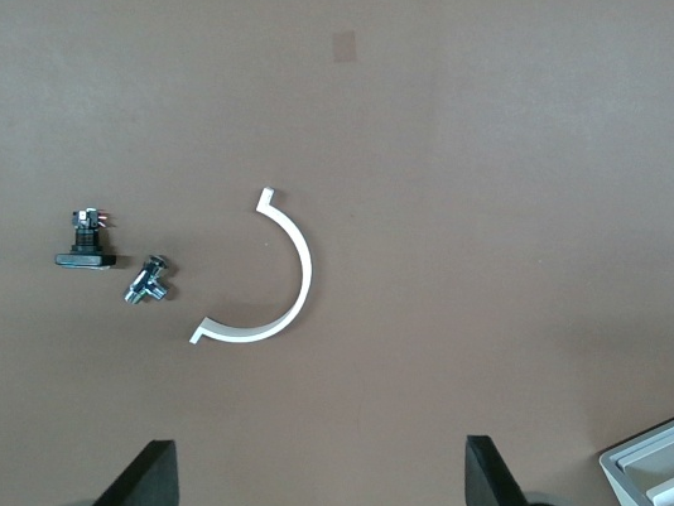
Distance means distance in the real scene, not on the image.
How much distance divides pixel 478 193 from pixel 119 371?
1.530ft

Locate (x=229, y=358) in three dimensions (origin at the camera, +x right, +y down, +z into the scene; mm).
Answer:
(-127, 125, 578)

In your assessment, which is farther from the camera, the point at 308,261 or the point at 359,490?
the point at 359,490

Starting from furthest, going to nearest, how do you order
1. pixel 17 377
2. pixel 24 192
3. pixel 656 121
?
pixel 17 377 > pixel 24 192 > pixel 656 121

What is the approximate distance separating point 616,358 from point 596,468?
146 mm

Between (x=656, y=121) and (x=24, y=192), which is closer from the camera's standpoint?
(x=656, y=121)

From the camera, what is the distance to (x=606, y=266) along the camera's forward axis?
542mm

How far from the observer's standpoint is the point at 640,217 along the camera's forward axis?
1.743ft

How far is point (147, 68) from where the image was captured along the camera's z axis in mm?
521

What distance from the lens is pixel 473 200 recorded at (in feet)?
1.75

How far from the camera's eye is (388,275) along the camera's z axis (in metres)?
0.55

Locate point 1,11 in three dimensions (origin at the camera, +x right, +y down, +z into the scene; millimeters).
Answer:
(-343, -247, 516)

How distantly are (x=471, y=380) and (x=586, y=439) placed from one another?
0.17 meters

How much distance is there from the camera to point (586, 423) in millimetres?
577

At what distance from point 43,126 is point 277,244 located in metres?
0.28

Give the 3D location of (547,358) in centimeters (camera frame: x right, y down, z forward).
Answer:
(24.8, 12.5, 56.5)

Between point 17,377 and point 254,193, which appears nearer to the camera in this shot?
point 254,193

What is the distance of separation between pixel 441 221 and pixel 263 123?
220 millimetres

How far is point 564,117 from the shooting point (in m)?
0.52

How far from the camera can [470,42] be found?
1.655 feet

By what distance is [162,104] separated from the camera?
52.8 centimetres

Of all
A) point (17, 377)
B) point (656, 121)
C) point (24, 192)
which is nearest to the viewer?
point (656, 121)

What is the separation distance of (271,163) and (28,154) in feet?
0.87
